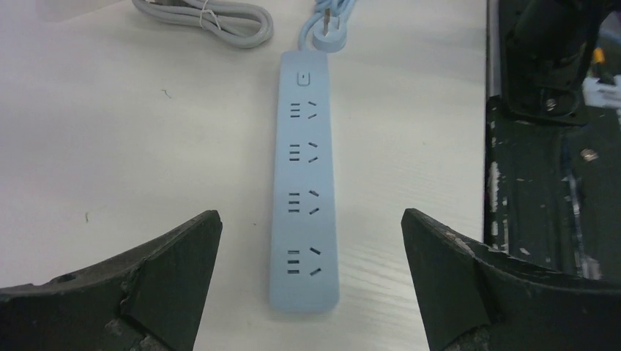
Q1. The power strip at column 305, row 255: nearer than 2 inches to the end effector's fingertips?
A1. No.

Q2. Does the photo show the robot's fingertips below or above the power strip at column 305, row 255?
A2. Above.

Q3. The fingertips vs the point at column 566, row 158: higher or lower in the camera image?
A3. Lower.

